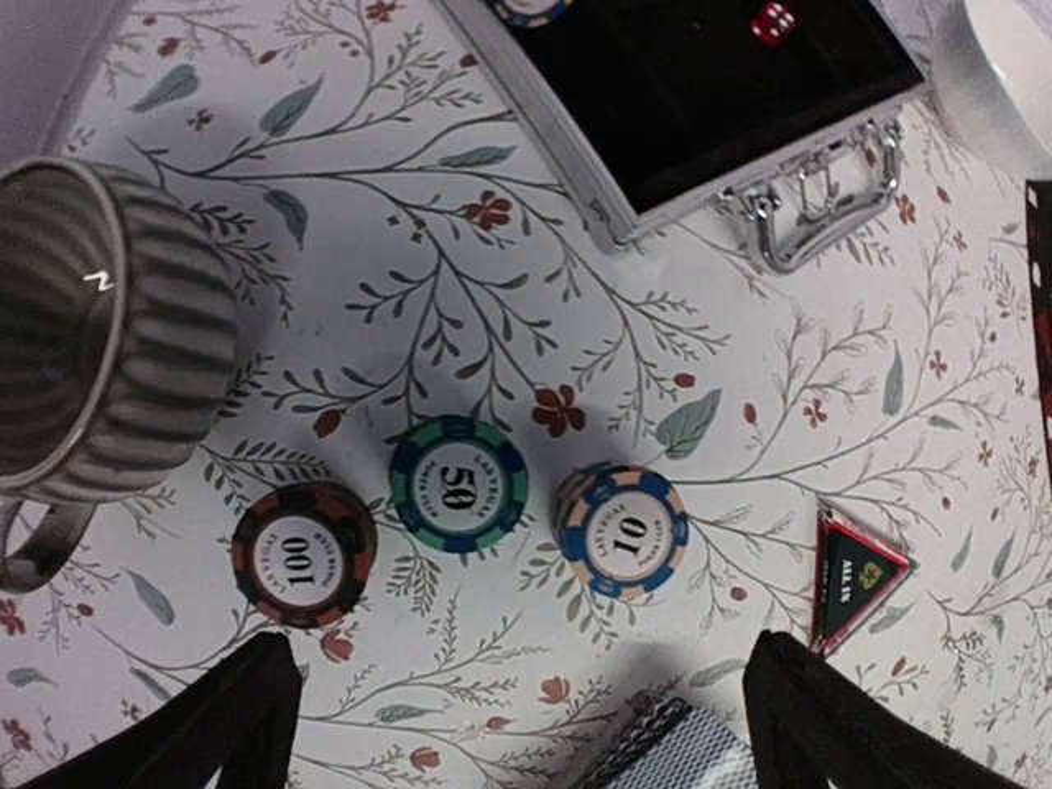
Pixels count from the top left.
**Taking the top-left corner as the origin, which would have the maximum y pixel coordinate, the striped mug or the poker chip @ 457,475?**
The poker chip.

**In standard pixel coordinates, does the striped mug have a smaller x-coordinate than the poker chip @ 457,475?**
Yes.

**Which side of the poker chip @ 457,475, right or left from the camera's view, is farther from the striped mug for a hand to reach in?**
Right.

